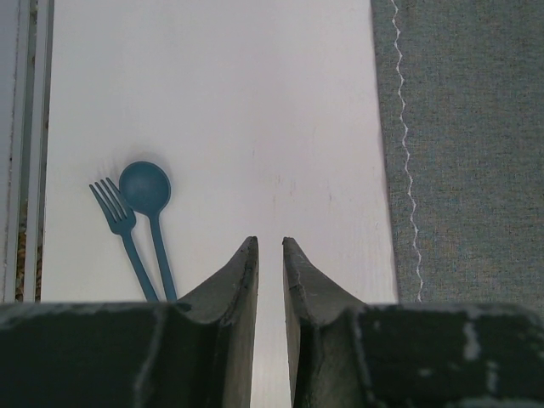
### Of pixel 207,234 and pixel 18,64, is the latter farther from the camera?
yep

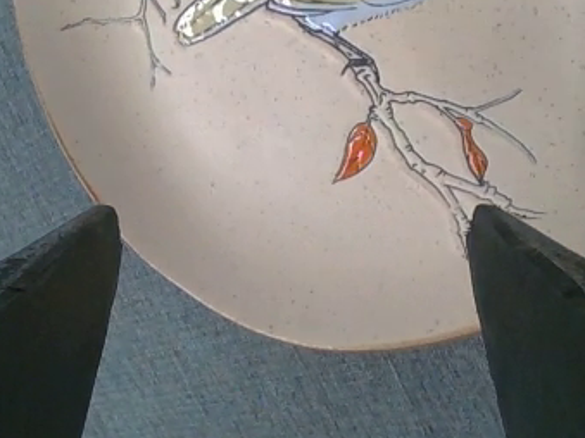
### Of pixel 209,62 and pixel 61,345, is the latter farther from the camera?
nope

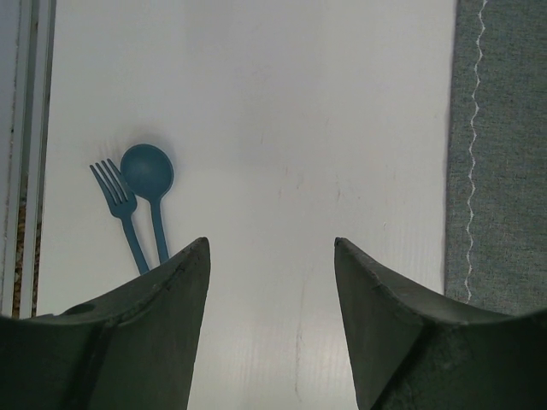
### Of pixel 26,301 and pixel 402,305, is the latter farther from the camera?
nope

